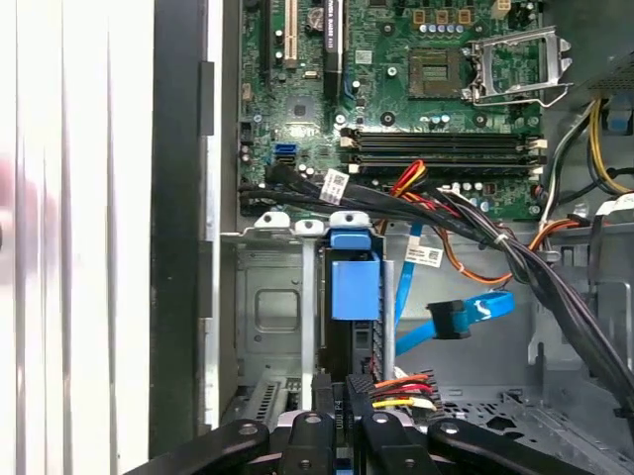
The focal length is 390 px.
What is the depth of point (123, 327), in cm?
33.5
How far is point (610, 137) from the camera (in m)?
0.327
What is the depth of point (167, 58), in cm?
16.0
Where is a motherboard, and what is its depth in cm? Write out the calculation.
Location: (358, 86)
Opposite edges: (241, 109), (540, 109)
Size in the image = 540 − 241 = 299 px
Real size ≈ 24.4 cm
Distance from the camera = focal length × real size / size in the image = 390 × 24.4 / 299 = 31.8 cm
